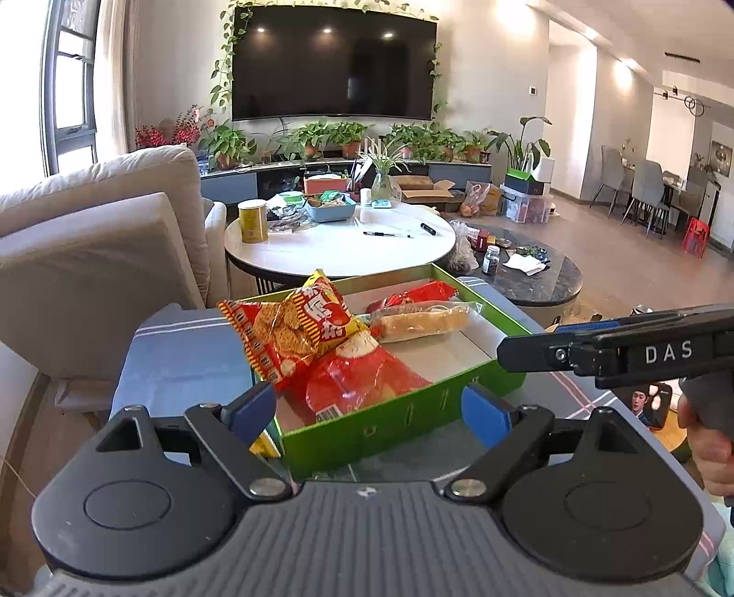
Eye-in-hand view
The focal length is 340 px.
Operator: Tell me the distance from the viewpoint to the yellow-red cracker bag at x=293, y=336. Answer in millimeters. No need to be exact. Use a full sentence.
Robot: The distance from the camera to the yellow-red cracker bag at x=293, y=336 is 305 mm.
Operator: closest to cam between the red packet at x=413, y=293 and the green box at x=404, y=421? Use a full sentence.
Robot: Between the red packet at x=413, y=293 and the green box at x=404, y=421, the lens is nearest to the green box.
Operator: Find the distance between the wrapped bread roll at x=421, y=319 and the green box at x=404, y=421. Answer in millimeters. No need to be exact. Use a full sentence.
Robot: The Euclidean distance from the wrapped bread roll at x=421, y=319 to the green box at x=404, y=421 measures 126 mm.
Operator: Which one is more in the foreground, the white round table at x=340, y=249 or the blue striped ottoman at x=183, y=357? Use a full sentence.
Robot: Of the white round table at x=340, y=249 and the blue striped ottoman at x=183, y=357, the one in front from the camera's view is the blue striped ottoman.
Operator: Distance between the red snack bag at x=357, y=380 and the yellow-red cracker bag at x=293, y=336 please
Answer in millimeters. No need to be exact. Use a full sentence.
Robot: The real-world distance between the red snack bag at x=357, y=380 and the yellow-red cracker bag at x=293, y=336 is approximately 71 mm.
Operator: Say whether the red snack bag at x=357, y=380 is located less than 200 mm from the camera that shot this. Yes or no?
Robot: No
